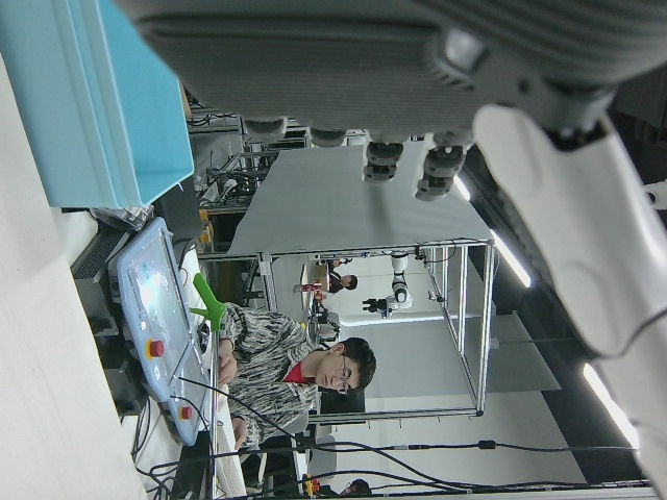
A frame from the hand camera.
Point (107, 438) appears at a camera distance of 72.9 cm.
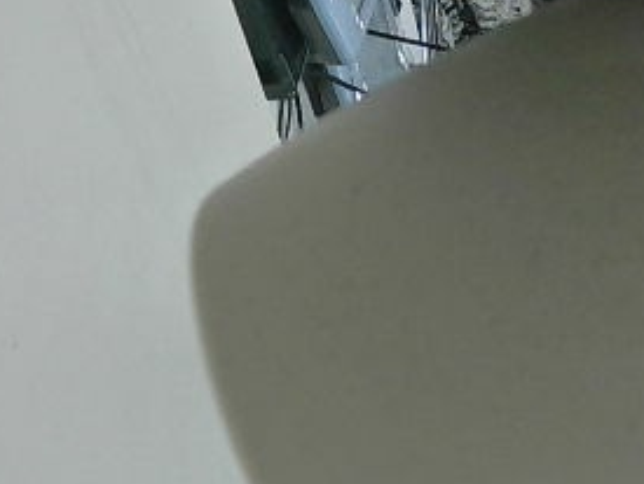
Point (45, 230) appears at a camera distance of 44.1 cm.
